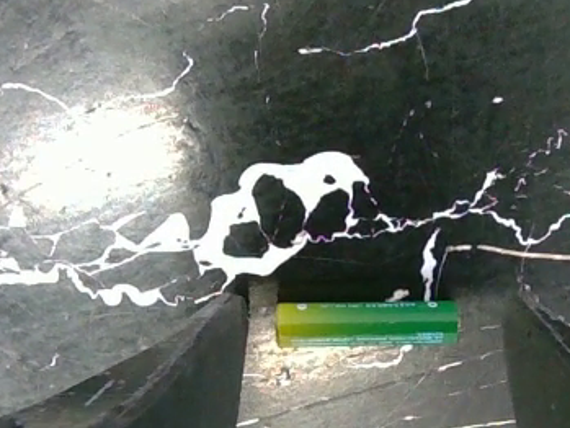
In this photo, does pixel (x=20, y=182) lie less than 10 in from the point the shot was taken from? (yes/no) yes
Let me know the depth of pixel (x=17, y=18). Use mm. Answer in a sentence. The camera is separated from pixel (x=17, y=18) by 139 mm.
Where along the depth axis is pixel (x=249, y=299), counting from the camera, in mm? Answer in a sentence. The camera sees pixel (x=249, y=299) at a depth of 157 mm.
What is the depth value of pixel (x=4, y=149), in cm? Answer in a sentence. The camera sees pixel (x=4, y=149) at a depth of 15 cm.
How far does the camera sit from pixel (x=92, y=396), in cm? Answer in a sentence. Pixel (x=92, y=396) appears at a camera distance of 9 cm.
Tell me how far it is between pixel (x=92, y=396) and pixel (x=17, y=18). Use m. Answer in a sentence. Pixel (x=92, y=396) and pixel (x=17, y=18) are 0.08 m apart.
